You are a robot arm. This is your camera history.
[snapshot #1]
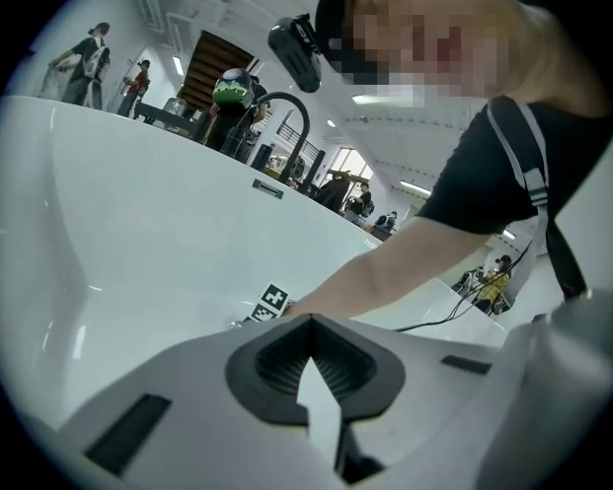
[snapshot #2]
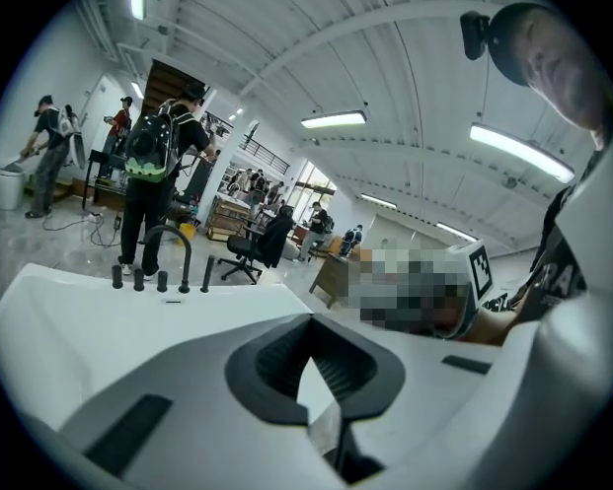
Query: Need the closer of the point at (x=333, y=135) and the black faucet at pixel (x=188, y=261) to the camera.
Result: black faucet at pixel (x=188, y=261)
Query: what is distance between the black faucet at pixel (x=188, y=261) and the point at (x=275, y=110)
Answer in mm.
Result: 3257
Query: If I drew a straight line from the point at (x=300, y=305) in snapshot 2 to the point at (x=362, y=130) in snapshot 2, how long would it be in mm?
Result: 2637
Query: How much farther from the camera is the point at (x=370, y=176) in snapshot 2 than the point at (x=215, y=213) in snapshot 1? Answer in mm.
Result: 3069
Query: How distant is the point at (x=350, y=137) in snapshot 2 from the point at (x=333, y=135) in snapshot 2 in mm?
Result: 402
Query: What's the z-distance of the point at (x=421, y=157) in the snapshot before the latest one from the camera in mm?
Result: 2730
